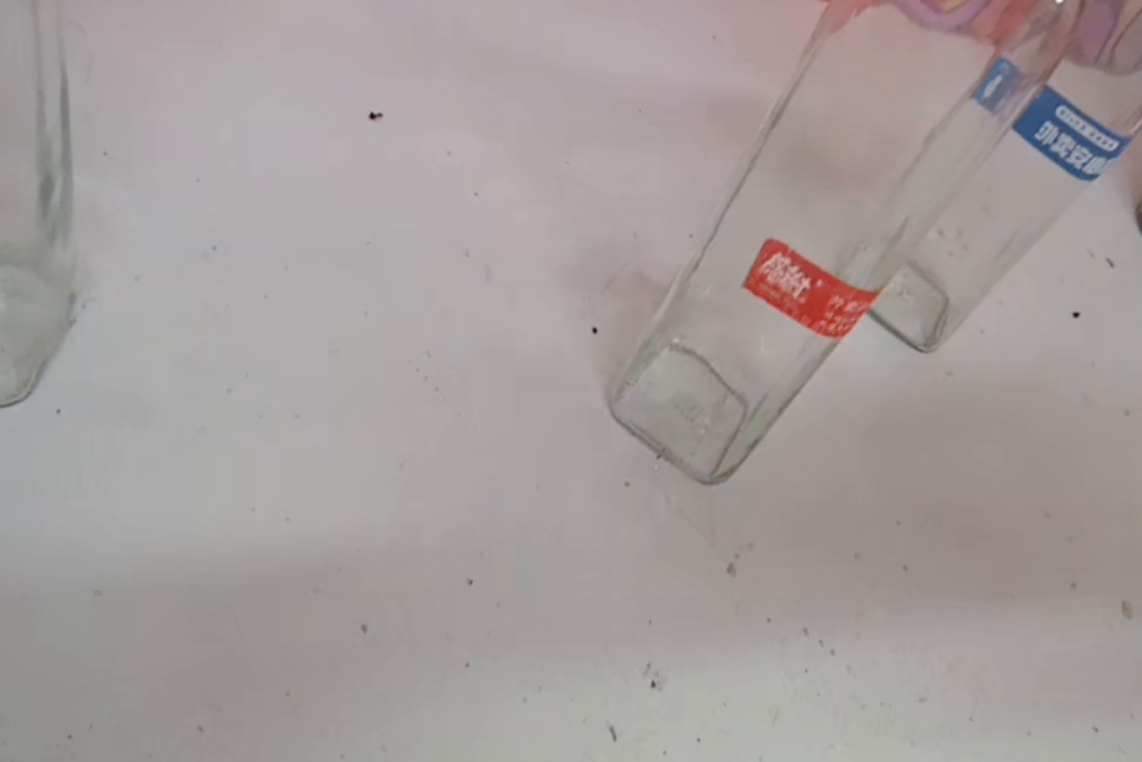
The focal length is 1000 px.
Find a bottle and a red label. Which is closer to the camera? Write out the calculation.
Bottle: at (942, 24), depth ≈ 24.0 cm
Red label: at (794, 283), depth ≈ 29.1 cm
Comparison: 24.0 < 29.1
Answer: bottle
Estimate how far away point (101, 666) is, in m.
0.257
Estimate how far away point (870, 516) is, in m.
0.390
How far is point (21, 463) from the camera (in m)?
0.279
